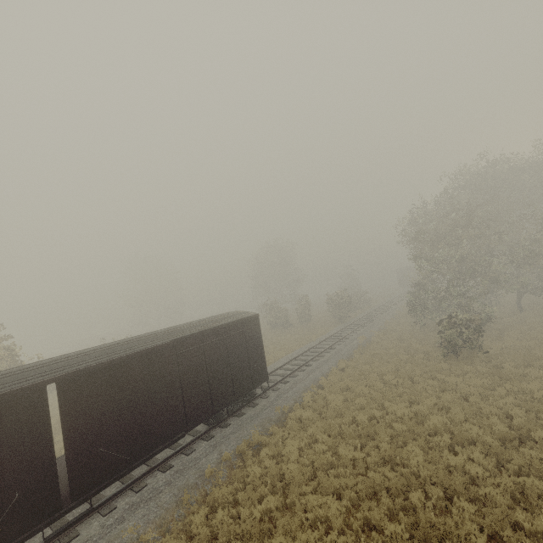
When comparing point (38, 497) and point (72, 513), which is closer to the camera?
point (38, 497)

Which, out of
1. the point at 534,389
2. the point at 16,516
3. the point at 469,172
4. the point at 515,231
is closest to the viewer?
the point at 16,516

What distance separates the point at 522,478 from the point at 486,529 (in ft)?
7.06

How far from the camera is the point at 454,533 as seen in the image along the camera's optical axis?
6.52 m

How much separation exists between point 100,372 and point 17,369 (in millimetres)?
2298

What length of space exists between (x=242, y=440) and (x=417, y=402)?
337 inches

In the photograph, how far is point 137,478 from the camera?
384 inches

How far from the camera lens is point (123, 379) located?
901 centimetres

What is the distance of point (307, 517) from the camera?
809 centimetres

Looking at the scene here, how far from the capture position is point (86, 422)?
804cm

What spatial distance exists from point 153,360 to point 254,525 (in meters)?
5.94

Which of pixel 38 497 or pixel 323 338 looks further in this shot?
pixel 323 338

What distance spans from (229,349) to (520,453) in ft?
37.1

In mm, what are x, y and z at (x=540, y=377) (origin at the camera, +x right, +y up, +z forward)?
(13503, -5295, 13609)

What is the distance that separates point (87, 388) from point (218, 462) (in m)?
5.76

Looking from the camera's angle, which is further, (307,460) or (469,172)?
(469,172)

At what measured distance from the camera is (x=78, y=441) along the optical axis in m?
7.81

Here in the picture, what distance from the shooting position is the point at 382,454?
32.6 ft

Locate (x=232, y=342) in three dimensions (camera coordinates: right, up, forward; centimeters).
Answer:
(-188, -344, 1320)

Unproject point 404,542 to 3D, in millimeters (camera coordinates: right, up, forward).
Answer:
(3318, -6775, 6785)

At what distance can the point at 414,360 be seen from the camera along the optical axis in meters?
17.8

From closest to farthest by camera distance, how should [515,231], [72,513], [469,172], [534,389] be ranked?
[72,513]
[534,389]
[515,231]
[469,172]
